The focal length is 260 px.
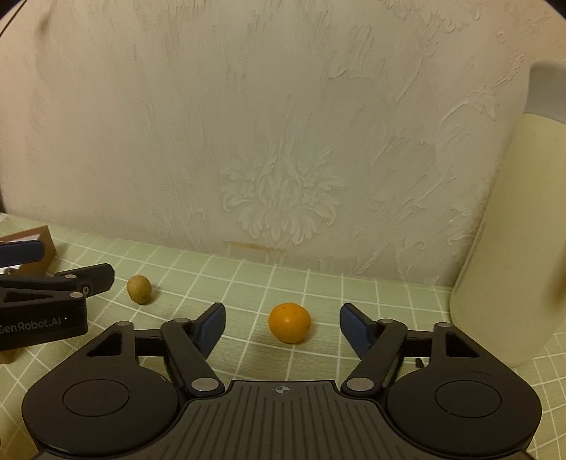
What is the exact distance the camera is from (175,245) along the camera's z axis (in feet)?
1.13

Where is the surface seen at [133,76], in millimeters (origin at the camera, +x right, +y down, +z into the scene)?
(-178, -204, 237)

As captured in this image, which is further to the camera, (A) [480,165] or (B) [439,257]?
(B) [439,257]

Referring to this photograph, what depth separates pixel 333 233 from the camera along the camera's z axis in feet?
0.95

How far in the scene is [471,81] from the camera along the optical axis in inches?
6.86

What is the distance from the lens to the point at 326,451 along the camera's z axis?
0.04 metres

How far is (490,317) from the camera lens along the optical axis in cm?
16.8

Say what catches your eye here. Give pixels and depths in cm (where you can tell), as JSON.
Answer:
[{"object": "tall cream container", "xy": [513, 247]}, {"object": "orange", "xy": [289, 322], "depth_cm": 19.2}]

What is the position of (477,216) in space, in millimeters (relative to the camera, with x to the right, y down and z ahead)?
(222, -32, 238)

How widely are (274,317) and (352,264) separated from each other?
0.463ft

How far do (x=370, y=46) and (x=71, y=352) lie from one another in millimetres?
390

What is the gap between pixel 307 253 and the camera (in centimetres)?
30.9

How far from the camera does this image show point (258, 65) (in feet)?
0.71

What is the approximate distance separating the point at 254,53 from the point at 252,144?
0.323 feet

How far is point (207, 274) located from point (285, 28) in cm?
26.7

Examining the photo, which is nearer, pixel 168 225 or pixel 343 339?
pixel 343 339

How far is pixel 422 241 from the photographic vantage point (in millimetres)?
270

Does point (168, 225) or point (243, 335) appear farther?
point (168, 225)
